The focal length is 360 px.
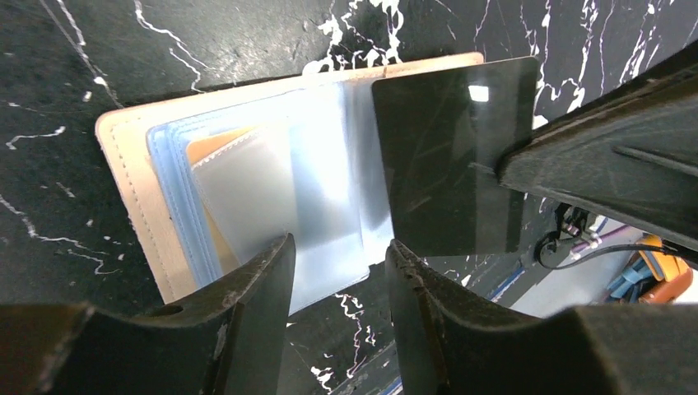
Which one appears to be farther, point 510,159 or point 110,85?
point 510,159

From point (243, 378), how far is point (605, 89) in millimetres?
329

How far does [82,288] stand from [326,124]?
0.104 meters

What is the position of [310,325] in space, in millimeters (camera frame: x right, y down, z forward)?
(-18, 71, 203)

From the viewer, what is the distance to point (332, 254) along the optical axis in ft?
0.581

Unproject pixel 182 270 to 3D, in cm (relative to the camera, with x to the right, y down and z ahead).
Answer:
(-6.1, 2.6, 13.4)

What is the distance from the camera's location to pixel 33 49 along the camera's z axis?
0.284 ft

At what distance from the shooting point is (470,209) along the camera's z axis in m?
0.144

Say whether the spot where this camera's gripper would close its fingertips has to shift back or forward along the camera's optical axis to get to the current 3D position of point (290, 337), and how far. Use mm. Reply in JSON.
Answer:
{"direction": "forward", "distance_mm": 47}

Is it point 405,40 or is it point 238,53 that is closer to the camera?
point 238,53

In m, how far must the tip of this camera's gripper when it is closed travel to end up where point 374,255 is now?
0.056

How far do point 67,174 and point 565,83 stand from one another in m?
0.277

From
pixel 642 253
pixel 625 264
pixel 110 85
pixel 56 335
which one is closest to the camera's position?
pixel 56 335

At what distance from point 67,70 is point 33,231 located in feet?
0.161

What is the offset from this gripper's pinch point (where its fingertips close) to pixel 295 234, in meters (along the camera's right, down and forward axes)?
(-0.019, -0.003, 0.007)

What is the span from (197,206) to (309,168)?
45mm

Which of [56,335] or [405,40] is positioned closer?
[56,335]

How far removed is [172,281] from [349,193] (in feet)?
0.266

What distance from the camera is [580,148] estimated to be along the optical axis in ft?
0.382

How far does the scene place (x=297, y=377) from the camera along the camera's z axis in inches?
8.64

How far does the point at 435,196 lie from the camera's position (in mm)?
143

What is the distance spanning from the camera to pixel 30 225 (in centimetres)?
10.3

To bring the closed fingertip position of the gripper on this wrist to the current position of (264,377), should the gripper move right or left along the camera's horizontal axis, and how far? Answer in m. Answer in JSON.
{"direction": "left", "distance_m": 0.019}

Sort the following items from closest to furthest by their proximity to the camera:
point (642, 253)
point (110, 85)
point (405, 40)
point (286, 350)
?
point (110, 85)
point (405, 40)
point (286, 350)
point (642, 253)

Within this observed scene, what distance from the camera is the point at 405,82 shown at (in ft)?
0.392

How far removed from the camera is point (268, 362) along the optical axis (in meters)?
0.105

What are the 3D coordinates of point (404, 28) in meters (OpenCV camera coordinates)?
(0.025, -0.071, 0.145)
